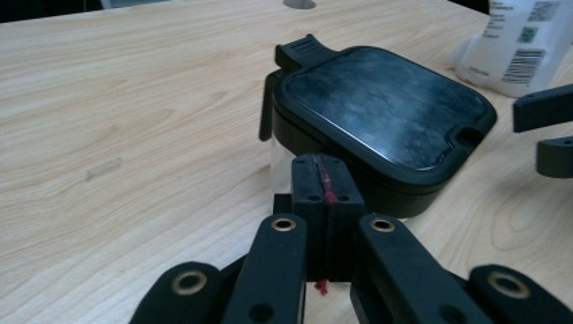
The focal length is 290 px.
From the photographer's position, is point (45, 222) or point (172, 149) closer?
point (45, 222)

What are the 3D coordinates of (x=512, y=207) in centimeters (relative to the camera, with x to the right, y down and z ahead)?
(15.1, 3.0, 19.4)

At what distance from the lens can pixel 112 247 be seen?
15.5 cm

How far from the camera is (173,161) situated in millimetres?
200

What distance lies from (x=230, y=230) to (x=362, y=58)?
0.117 m

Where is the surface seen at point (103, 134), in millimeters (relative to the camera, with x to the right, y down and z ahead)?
(-134, -20, 213)

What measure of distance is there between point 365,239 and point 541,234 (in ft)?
0.597

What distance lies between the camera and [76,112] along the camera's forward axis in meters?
0.227

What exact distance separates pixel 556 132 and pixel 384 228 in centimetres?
28.4

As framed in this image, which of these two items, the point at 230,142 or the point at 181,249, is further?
the point at 230,142

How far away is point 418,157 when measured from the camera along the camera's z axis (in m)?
0.093

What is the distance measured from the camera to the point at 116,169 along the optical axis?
19.2 centimetres

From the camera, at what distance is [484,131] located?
119 mm

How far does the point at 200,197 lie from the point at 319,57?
108mm

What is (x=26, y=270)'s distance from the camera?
0.143 metres

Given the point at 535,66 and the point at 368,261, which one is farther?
the point at 535,66

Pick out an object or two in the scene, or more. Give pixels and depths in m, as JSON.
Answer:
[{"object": "lid", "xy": [389, 112], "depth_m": 0.106}]

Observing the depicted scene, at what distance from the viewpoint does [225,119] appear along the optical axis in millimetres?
235
